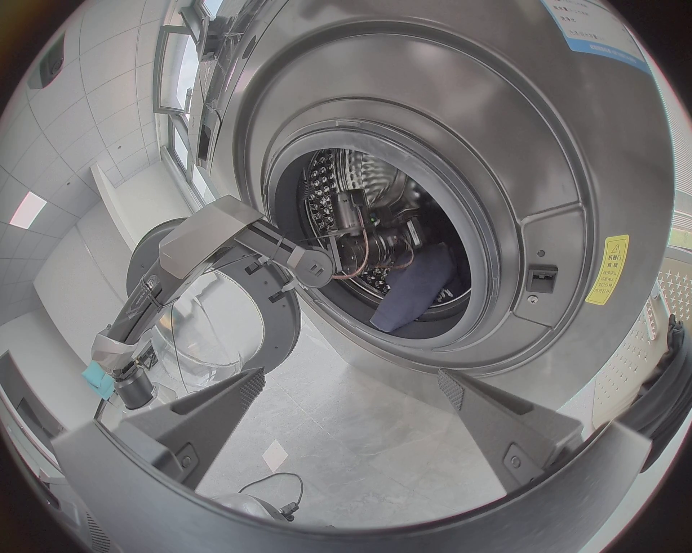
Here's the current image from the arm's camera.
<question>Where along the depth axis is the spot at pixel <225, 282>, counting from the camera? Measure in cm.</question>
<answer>approx. 32.7 centimetres</answer>
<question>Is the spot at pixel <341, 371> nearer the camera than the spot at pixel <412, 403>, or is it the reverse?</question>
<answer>the spot at pixel <412, 403></answer>
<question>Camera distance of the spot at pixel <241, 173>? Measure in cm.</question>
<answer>approx. 23.7 centimetres</answer>
